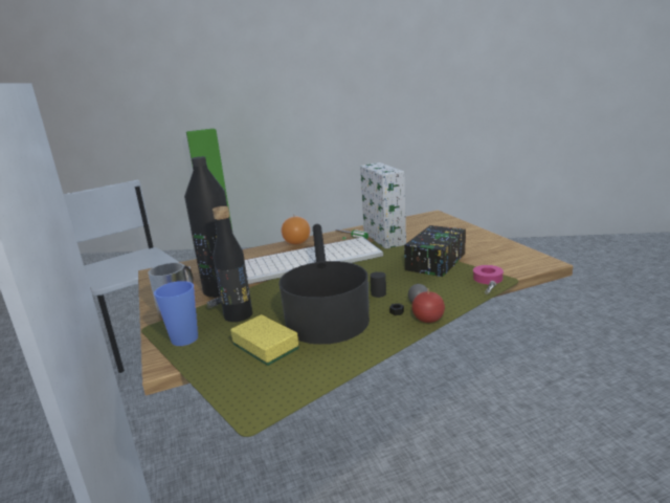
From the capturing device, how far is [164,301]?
87.0 centimetres

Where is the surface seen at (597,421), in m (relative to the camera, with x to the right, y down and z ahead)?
(1.003, 0.651, 1.853)

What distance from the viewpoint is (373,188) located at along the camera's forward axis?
1306mm

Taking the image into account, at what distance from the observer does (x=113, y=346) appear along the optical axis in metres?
2.368

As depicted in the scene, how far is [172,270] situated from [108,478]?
44.9cm

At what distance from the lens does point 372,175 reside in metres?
1.296

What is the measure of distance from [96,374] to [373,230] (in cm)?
78.3

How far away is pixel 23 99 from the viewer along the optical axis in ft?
3.236

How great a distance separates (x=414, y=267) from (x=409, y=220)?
0.411 meters

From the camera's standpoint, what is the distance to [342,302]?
2.802 ft

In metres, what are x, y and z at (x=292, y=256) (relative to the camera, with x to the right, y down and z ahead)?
(-0.111, 0.012, 1.268)

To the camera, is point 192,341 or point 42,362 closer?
point 42,362

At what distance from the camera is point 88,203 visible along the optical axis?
250.9 cm

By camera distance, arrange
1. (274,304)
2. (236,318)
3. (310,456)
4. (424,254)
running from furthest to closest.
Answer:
(310,456), (424,254), (274,304), (236,318)

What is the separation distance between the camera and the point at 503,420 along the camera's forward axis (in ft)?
6.227

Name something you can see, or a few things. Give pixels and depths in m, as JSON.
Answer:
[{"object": "pot", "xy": [325, 311], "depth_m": 0.853}, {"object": "bottle", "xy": [230, 269], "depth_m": 0.944}, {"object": "cylinder", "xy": [378, 284], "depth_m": 1.026}]

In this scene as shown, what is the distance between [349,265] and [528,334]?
70.78 inches

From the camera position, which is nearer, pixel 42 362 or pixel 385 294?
pixel 42 362
